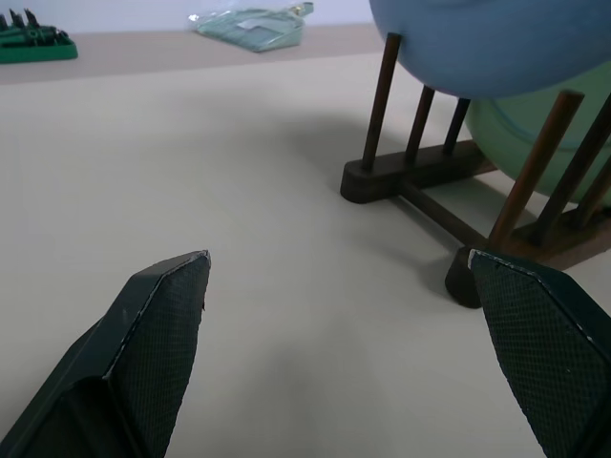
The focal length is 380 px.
ok so pixel column 468, row 230 and pixel column 277, row 444, which one is further away from the camera in this shot
a. pixel column 468, row 230
b. pixel column 277, row 444
a
Tell me the distance from the viewpoint to pixel column 315, row 442.
a. 0.116 metres
b. 0.176 metres
c. 0.077 metres
a
Please report the distance between the lens and pixel column 74, row 51.
a. 0.451 metres
b. 0.314 metres
a
